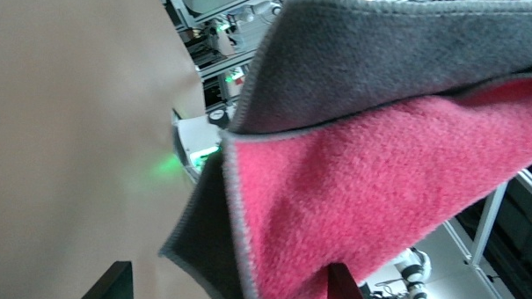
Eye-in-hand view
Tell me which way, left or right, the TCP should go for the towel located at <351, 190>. Right.
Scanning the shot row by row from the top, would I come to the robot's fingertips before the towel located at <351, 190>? No.
